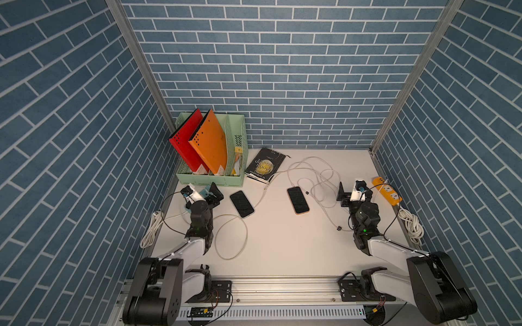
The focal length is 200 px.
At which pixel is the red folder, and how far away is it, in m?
(179, 140), 0.876 m
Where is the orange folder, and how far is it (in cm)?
(211, 140), 100.5 cm
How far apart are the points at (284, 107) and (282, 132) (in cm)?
16.9
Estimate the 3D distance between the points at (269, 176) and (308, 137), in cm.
36.2
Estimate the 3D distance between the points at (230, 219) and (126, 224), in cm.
40.7
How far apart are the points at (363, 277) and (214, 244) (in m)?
0.591
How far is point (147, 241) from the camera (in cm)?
87.6
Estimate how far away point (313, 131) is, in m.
1.176
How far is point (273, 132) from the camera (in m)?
1.178
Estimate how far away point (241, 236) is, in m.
0.890
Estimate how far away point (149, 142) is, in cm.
92.4
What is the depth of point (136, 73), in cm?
84.9
